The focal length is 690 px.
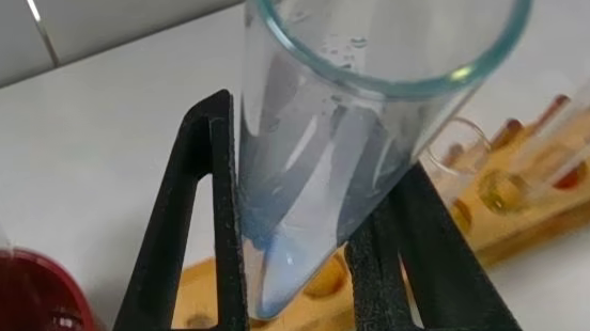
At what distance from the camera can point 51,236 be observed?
37.8cm

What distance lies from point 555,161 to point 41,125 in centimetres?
28.4

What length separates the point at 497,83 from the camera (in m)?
0.435

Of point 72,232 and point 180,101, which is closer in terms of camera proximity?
point 72,232

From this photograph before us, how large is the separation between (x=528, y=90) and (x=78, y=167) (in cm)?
27.6

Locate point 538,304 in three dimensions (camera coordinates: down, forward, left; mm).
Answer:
(73, 377, -126)

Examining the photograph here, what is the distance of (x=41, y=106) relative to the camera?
411mm

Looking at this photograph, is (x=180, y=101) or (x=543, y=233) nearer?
(x=543, y=233)

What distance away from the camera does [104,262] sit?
373mm

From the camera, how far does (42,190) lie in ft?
1.274

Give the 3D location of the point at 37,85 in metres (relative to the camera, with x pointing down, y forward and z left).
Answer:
(-0.050, 0.417, 0.161)

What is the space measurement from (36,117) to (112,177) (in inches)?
2.53

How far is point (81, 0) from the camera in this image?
0.387 metres

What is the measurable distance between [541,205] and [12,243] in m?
0.273

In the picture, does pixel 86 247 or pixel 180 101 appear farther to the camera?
pixel 180 101

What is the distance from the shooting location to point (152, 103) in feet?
1.365

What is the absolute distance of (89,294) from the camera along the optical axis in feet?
1.195

